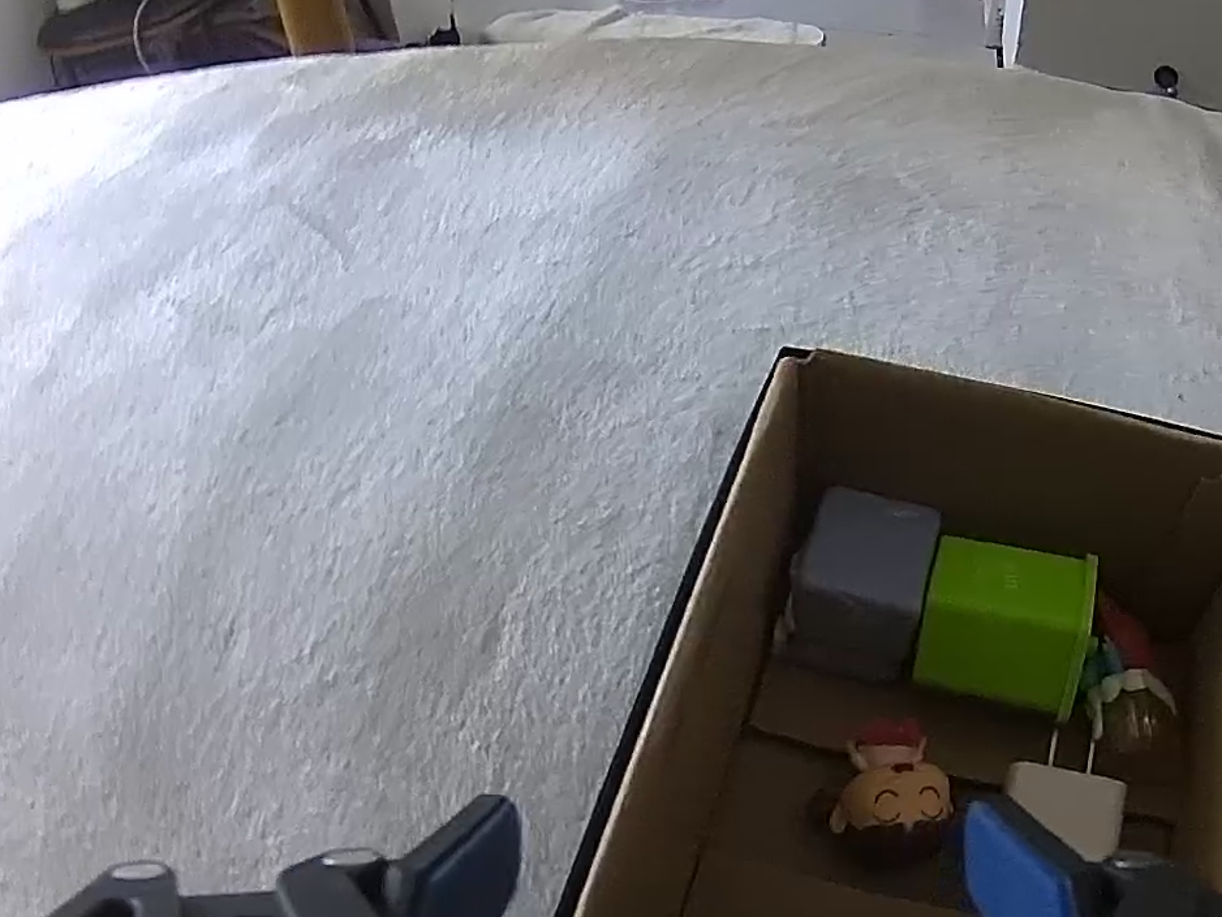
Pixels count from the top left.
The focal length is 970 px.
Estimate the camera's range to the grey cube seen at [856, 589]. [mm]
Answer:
273 mm from the camera.
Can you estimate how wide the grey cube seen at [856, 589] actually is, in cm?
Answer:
Looks like 3.8 cm.
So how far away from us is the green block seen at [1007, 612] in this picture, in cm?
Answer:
The camera is 26.2 cm from the green block seen at [1007, 612].
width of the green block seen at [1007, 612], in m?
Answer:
Something like 0.047 m.
